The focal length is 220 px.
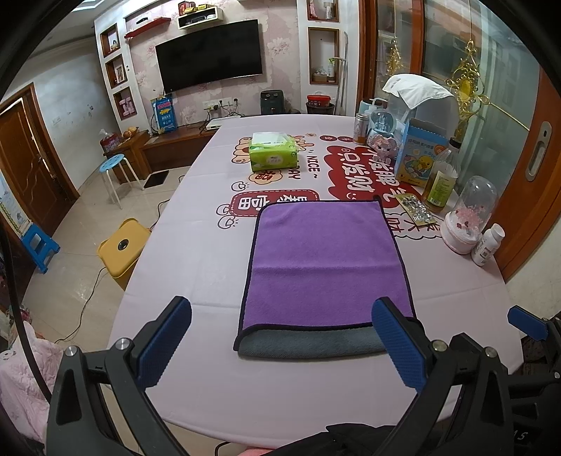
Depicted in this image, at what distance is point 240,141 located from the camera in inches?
30.12

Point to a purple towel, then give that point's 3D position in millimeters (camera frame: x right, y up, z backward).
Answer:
[325, 259], at (85, -40, -390)

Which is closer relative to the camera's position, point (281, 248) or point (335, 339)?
point (335, 339)

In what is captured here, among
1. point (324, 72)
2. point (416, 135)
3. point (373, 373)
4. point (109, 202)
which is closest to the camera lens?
point (373, 373)

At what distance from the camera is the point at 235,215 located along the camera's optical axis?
0.488m

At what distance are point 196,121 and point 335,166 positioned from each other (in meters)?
2.196

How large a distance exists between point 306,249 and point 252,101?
2.165m

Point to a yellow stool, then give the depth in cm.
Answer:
(121, 249), 84.3 cm

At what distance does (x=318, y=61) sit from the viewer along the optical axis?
5.157 feet

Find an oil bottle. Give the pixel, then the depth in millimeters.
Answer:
(441,179), 393 millimeters

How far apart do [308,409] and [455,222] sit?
477 mm

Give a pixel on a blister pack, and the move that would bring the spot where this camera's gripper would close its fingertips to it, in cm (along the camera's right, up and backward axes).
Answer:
(415,210), offset (33.9, 10.3, -32.9)

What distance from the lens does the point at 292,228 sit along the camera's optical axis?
17.45 inches

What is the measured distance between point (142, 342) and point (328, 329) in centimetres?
28.5

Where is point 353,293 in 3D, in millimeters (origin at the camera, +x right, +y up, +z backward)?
(126, -93, -342)

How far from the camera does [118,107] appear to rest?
1747 mm

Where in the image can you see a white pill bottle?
(487,243)

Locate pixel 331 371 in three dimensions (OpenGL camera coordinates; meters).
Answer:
(0.076, -0.195, -0.265)

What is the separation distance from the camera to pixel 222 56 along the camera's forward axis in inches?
59.65

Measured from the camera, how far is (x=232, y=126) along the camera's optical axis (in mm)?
892

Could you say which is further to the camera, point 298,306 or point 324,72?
point 324,72

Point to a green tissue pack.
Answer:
[274,152]

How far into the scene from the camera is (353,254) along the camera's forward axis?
39.4cm
